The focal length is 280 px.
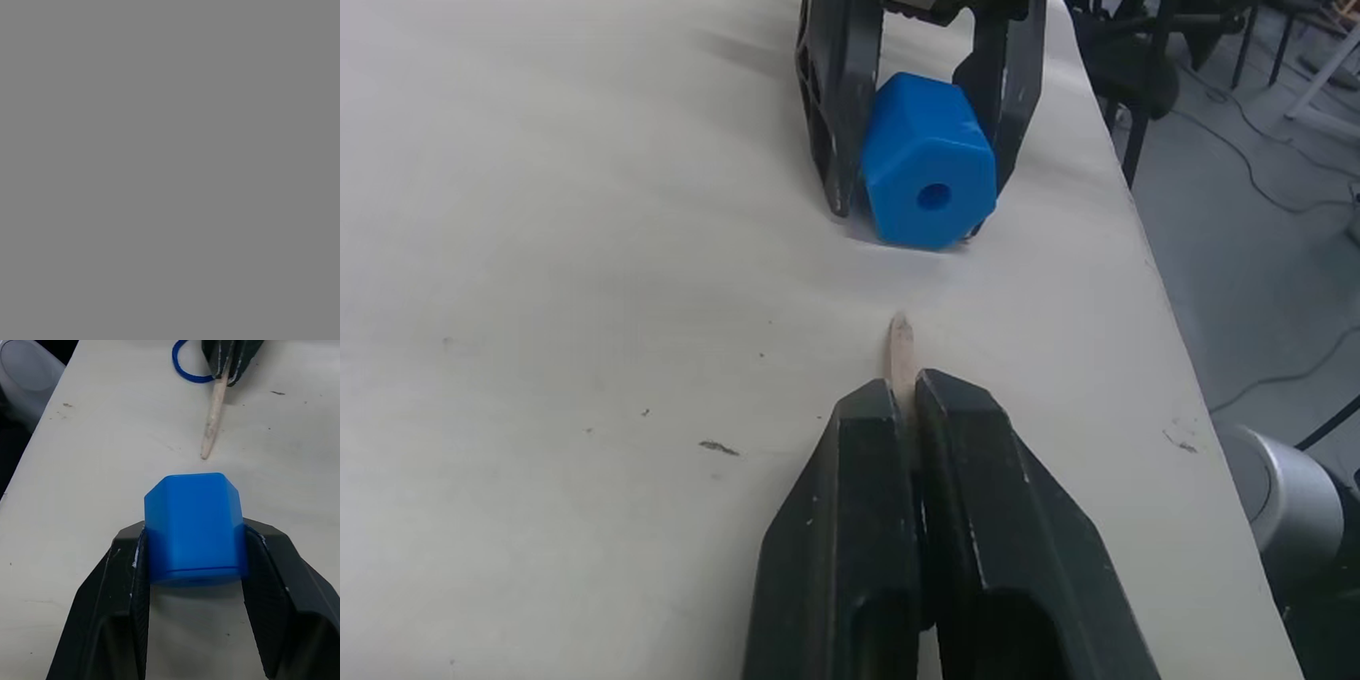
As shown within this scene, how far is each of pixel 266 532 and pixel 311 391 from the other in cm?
8.4

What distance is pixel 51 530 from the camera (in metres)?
0.10

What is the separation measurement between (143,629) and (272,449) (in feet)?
0.28

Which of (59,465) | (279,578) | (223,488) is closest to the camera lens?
(279,578)

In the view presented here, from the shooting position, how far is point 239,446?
0.11 meters

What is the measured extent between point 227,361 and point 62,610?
0.374ft

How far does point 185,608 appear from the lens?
0.09 metres

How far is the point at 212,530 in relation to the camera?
0.08m

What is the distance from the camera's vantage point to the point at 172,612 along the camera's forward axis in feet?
0.29

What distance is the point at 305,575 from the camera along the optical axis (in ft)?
0.21

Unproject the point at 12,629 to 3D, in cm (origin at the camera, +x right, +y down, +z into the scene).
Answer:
(-5.1, 3.9, 8.9)

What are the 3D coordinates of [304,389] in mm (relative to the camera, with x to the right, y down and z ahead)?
(61, -55, 125)

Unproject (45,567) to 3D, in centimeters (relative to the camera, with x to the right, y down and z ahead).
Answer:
(-4.4, 2.0, 9.7)

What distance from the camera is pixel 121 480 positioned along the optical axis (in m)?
0.11

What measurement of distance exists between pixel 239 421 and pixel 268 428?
13 millimetres

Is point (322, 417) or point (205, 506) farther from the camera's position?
point (322, 417)

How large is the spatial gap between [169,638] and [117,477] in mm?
62

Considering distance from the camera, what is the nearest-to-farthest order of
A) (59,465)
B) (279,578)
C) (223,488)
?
(279,578), (223,488), (59,465)

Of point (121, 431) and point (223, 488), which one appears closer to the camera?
point (223, 488)

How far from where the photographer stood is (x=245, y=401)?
12.3 centimetres

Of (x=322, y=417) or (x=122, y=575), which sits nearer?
(x=122, y=575)

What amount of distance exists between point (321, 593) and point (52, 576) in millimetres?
82

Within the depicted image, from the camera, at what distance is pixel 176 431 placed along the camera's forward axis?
118 millimetres
